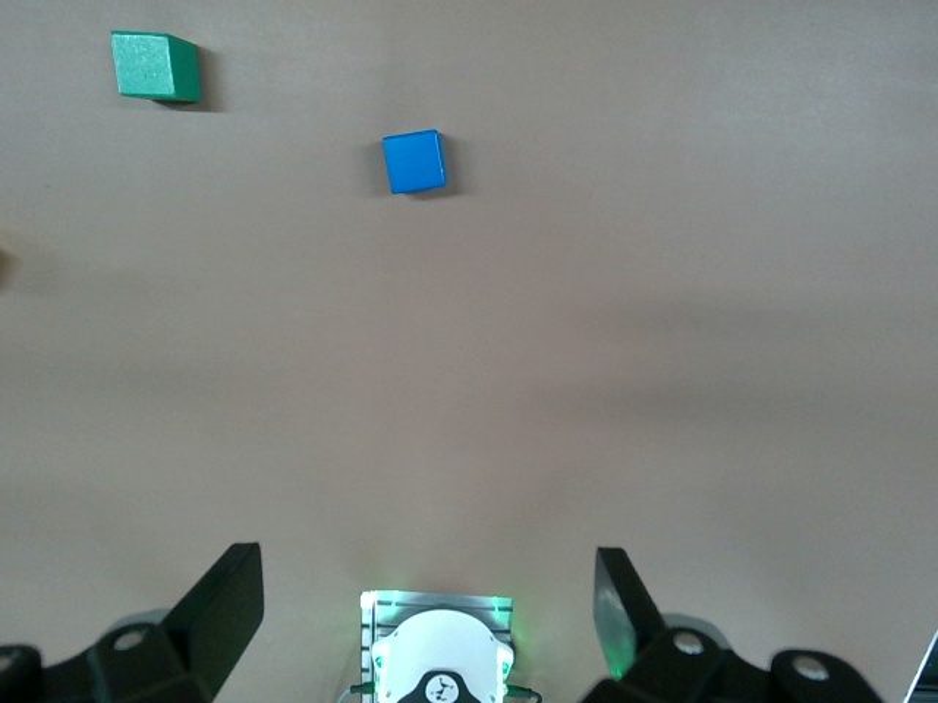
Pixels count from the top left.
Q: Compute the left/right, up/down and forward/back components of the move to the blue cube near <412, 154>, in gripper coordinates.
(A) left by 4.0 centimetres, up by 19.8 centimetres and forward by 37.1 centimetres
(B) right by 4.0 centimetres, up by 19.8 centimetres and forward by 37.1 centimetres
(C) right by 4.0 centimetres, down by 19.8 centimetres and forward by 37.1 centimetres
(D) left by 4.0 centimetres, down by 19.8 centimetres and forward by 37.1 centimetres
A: (A) left by 4.0 centimetres, up by 19.8 centimetres and forward by 37.1 centimetres
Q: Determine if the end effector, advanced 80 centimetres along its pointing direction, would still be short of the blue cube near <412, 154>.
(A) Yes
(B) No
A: (B) No
